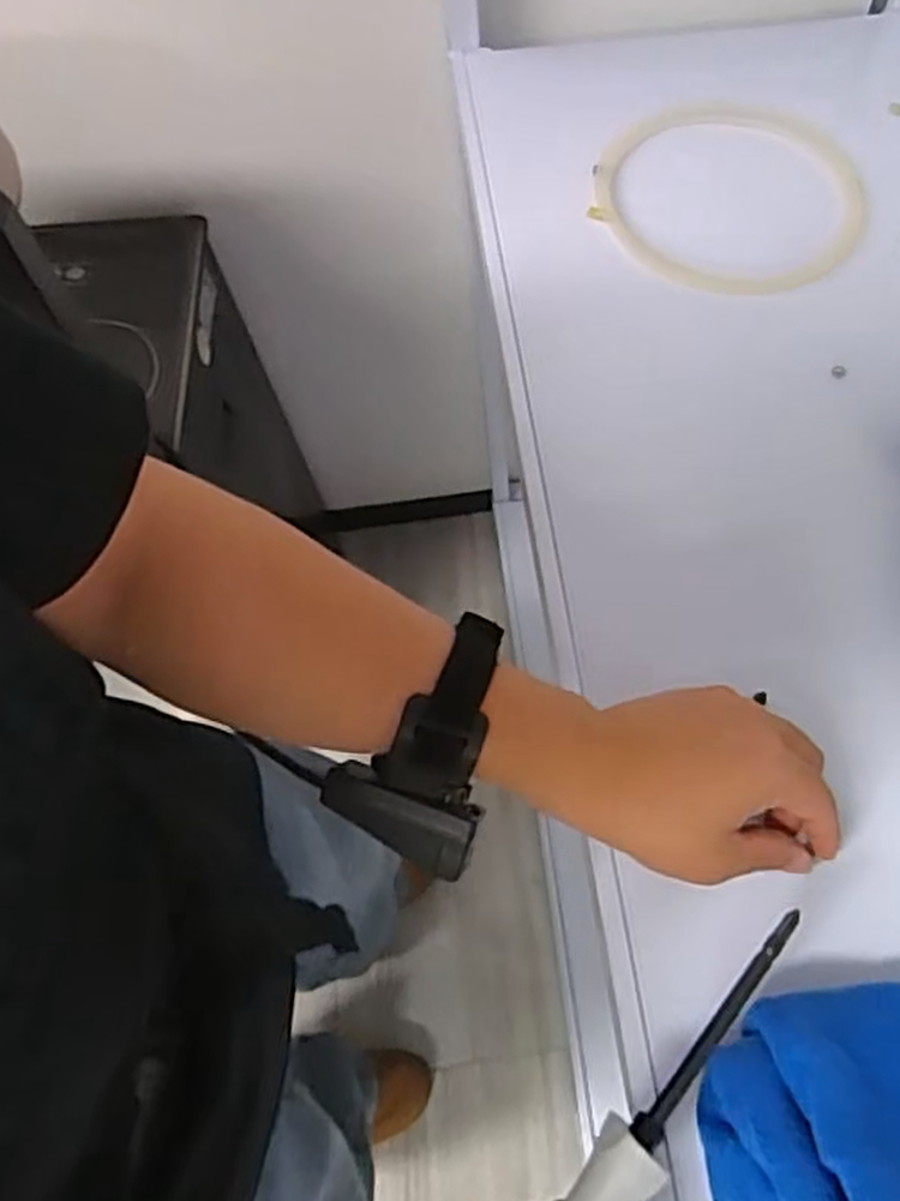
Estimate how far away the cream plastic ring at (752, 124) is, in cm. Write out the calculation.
Edge pixels: (589, 203), (868, 203)
Physical span ≈ 19.5 cm
Span in the image = 868 − 589 = 279 px
Focal length ≈ 880 px
Distance from the camera = focal length × physical span ÷ span in the image = 880 × 19.5 ÷ 279 = 61.5 cm
